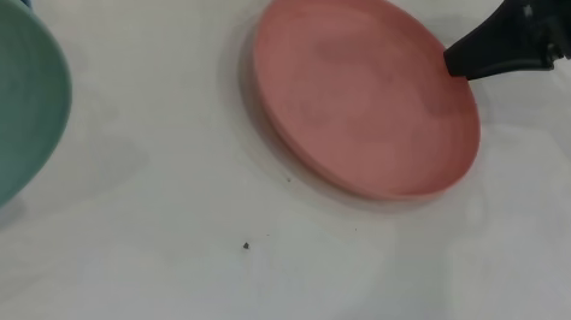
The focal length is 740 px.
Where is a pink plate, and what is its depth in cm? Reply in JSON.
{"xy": [360, 94], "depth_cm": 59.2}
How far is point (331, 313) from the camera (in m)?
0.486
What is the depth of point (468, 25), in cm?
70.8
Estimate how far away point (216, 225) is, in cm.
47.9
